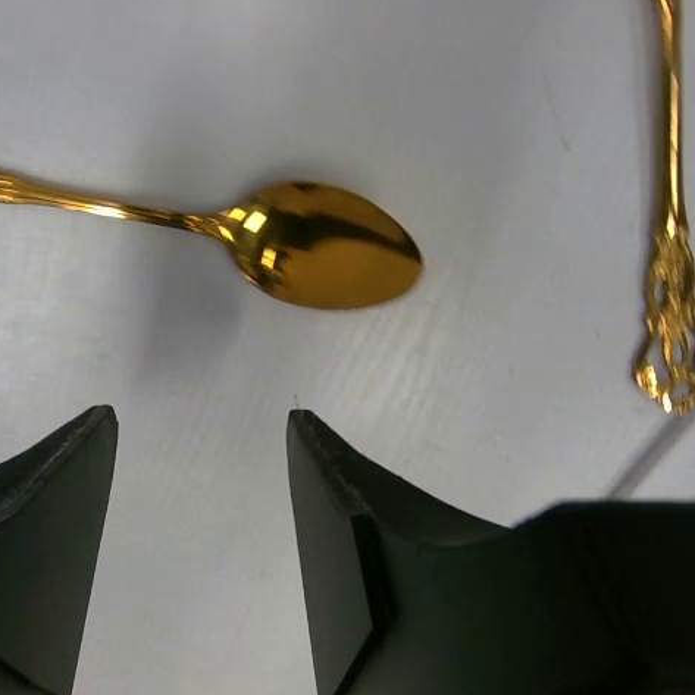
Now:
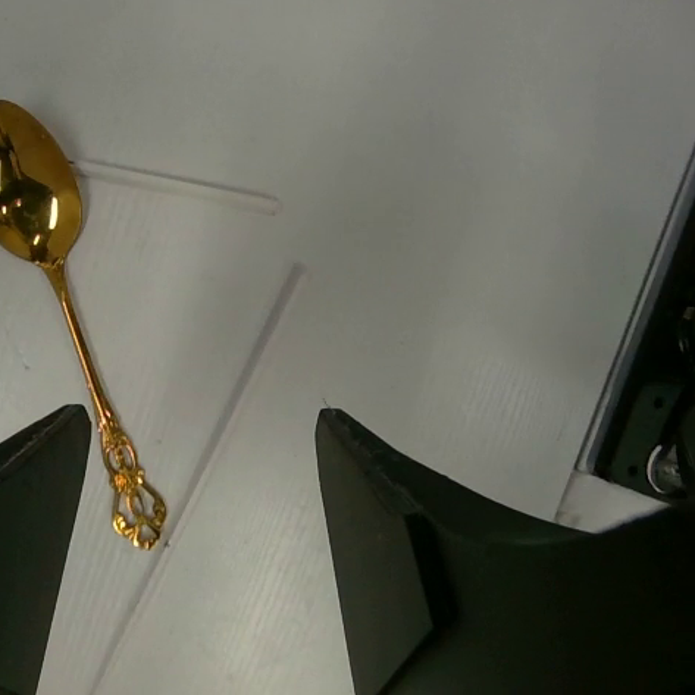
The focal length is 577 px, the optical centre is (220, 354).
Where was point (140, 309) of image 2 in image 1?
out of view
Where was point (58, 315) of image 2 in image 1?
[629, 48]
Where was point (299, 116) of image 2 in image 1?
out of view
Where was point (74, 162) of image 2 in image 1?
out of view
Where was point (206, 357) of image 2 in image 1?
out of view
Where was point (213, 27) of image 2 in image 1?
out of view
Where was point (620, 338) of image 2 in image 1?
out of view
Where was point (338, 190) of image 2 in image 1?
out of view
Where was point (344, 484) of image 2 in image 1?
on the gripper
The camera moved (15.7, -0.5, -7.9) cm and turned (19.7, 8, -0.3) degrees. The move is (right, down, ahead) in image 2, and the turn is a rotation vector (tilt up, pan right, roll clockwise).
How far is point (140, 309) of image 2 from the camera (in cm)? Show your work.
In image 1: out of view, so can't triangulate
Depth ≈ 26.5 cm
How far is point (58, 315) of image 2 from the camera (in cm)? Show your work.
In image 1: (629, 48)
Lens distortion: too large to triangulate
Depth ≈ 25.8 cm
